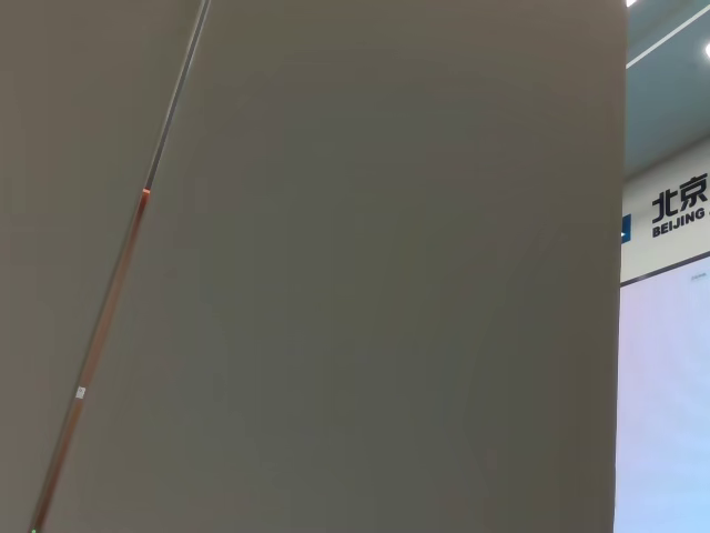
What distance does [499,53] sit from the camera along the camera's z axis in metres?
0.603

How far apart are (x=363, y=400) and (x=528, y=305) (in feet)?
0.559

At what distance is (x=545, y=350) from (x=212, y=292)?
0.274 metres

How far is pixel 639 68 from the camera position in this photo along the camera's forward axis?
4785 millimetres

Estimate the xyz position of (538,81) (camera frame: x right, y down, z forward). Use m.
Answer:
(0.160, -0.170, 0.616)

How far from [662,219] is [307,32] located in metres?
6.185

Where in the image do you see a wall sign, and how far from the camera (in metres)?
(679, 207), 5.927 metres

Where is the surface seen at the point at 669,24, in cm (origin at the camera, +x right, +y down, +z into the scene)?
(195.3, -155.0, 432.0)

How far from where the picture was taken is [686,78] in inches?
190.05

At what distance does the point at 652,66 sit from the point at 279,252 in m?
4.954

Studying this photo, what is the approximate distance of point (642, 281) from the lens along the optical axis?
19.573 feet

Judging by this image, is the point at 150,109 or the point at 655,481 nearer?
the point at 150,109

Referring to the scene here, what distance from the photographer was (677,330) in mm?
5438

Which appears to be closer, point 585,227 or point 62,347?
point 62,347

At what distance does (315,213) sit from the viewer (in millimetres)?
485

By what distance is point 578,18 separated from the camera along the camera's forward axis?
0.659 meters

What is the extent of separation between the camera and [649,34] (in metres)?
4.442

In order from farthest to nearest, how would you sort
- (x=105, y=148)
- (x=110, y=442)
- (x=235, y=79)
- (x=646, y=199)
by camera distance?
(x=646, y=199) → (x=235, y=79) → (x=105, y=148) → (x=110, y=442)
